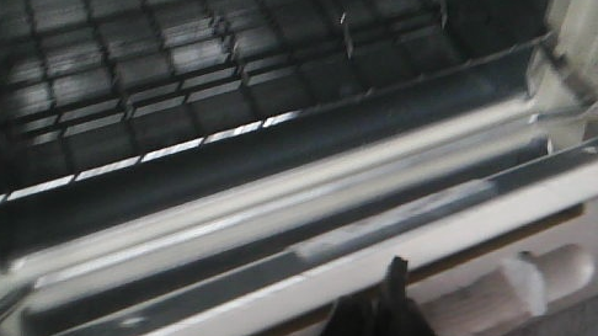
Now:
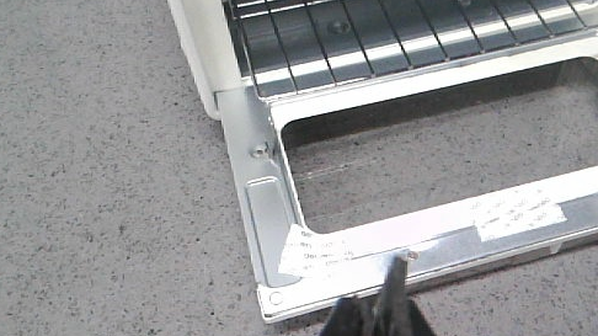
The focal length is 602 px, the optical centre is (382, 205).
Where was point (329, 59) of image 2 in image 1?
[149, 215]
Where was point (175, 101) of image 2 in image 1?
out of view
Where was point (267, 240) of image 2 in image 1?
out of view
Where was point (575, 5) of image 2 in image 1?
[504, 106]
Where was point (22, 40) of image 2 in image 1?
out of view
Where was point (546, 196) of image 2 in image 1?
out of view
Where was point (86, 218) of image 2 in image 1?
out of view
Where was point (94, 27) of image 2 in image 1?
out of view
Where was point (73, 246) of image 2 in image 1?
out of view
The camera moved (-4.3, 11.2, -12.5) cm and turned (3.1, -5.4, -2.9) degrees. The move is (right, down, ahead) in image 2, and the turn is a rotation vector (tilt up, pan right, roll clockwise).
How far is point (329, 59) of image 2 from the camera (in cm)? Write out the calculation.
Same point in image 1: (149, 215)
Lens distortion: small
With the camera's turn undone = (149, 215) rotated by (-3.1, 5.4, 2.9) degrees = (211, 237)
Disparity in y = 237 - 59 = 178 px
Pixels from centre = 237 - 205 = 32 px
Depth = (focal length * move down - pixels from centre * move ahead) / disparity = (602 * 11.2 - 32 * (-12.5)) / 178 = (6742.4 - (-400)) / 178 = 7142.4 / 178 = 40.1 cm
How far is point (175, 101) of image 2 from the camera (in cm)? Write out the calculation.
Same point in image 1: out of view, so can't triangulate
Estimated depth ≈ 44.1 cm
